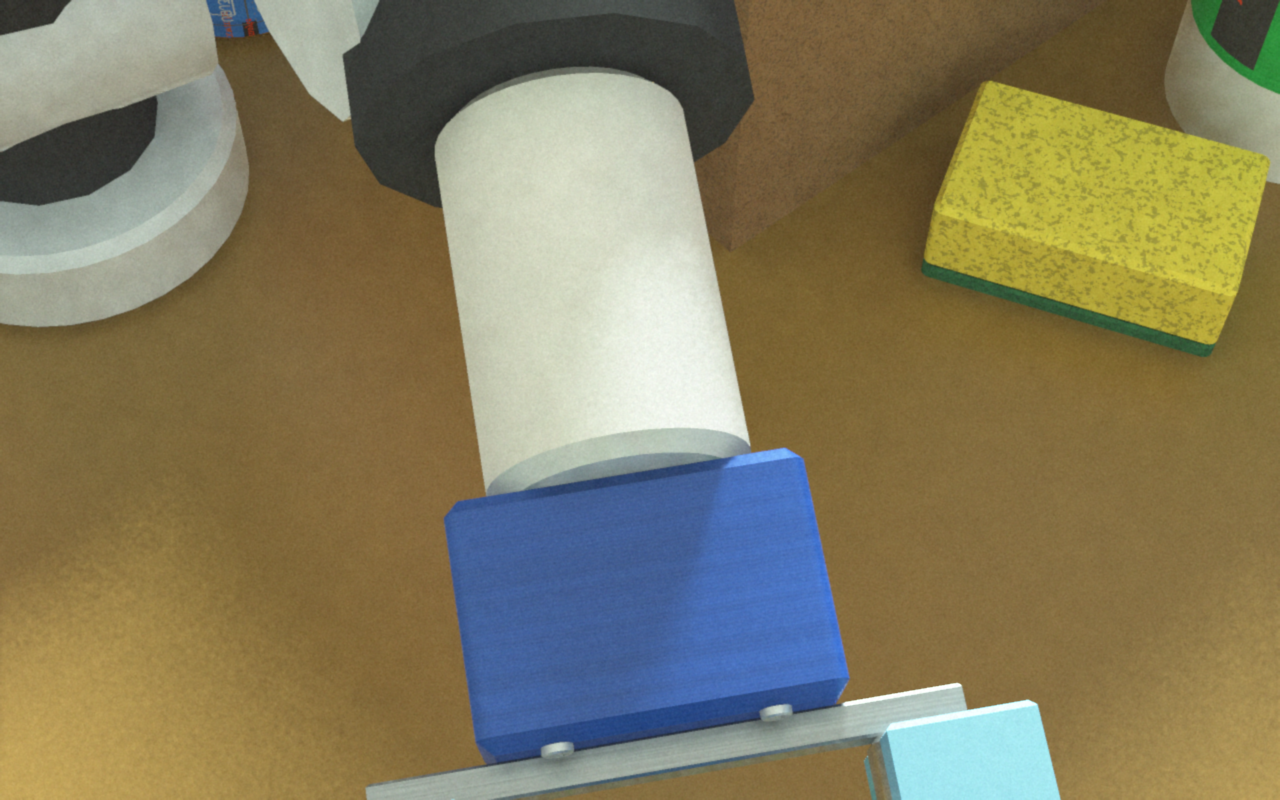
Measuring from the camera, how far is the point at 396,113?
0.324 m

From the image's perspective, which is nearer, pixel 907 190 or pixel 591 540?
pixel 591 540

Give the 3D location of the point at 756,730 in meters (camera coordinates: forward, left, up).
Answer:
(0.298, -0.018, -0.052)

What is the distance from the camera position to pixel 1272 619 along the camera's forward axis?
1.871 feet

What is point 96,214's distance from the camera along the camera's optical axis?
61.2 cm

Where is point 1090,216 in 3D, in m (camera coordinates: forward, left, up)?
(0.616, -0.145, 0.059)

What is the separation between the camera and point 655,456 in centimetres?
29.9

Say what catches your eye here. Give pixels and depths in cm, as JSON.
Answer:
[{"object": "sponge", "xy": [1096, 217], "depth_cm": 61.5}]

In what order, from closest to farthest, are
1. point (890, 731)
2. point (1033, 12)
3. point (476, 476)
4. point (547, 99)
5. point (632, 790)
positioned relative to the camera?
1. point (890, 731)
2. point (547, 99)
3. point (632, 790)
4. point (476, 476)
5. point (1033, 12)

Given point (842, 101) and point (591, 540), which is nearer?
point (591, 540)

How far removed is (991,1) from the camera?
66.1cm

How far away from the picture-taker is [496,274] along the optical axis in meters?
0.310

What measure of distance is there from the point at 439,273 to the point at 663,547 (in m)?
0.359

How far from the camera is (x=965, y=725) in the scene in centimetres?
28.7

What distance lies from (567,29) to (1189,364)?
37.4 centimetres

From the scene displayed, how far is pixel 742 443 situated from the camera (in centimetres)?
30.9

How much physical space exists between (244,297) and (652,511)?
0.366 metres

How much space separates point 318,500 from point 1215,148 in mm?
315
